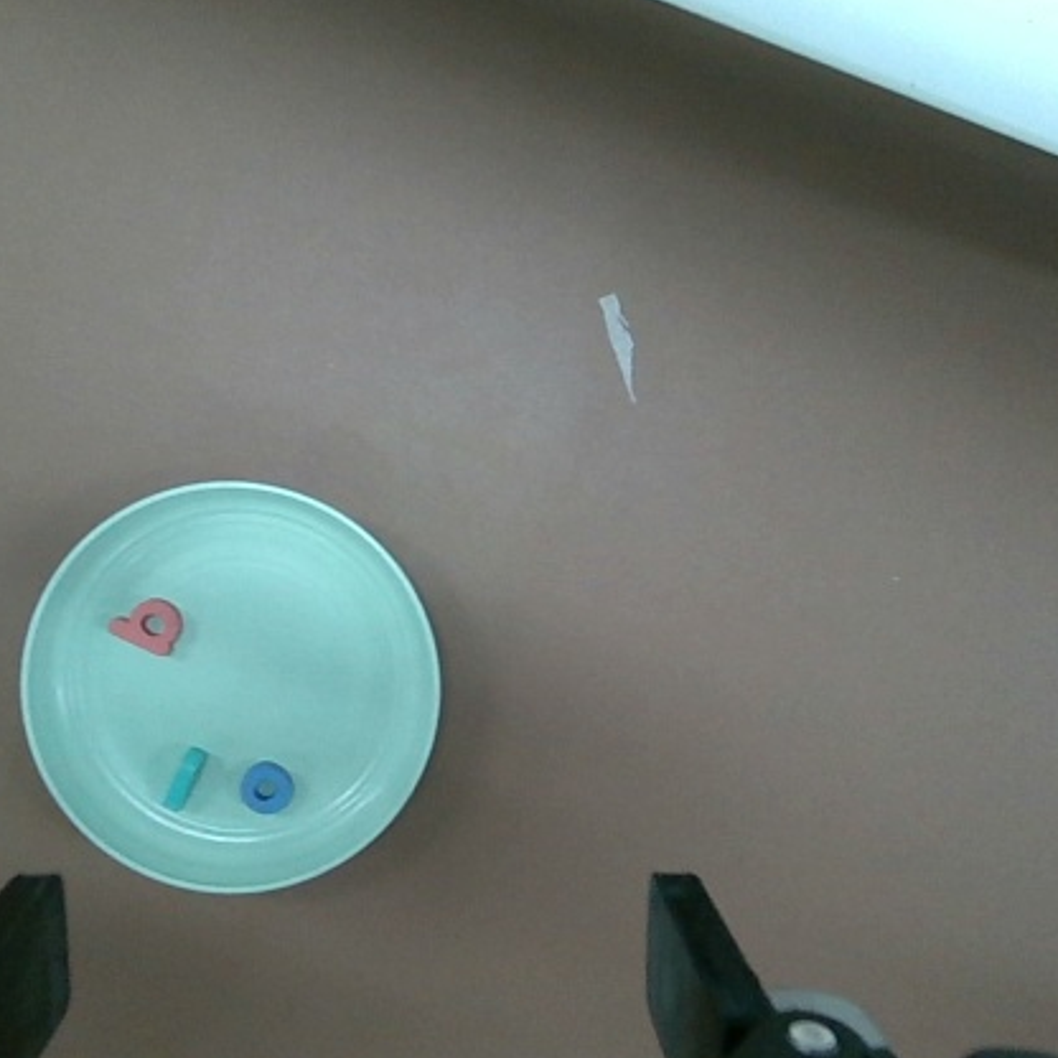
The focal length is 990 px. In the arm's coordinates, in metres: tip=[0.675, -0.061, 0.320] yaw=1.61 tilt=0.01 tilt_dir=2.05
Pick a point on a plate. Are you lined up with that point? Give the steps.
Plate: at (291, 639)
Spot straight below the gripper: (393, 598)
Gap right in the image ~ -0.051 m
Gap up in the image ~ -0.022 m
Image right, in the arm's axes = (cos(yaw), sin(yaw)) = (cos(1.61), sin(1.61)) = (-0.039, 0.999)
Image up, in the arm's axes = (-sin(yaw), cos(yaw)) = (-0.999, -0.039)
Move = gap right * image right + gap up * image up = -0.051 * (-0.039, 0.999) + (-0.022) * (-0.999, -0.039) = (0.024, -0.050) m
New position = tip + move = (0.675, -0.061) + (0.024, -0.050) = (0.699, -0.111) m
Length of the move = sqrt(0.024**2 + (-0.050)**2) = 0.055 m
Lined up (within 0.02 m)? 0.055 >= 0.02, so no
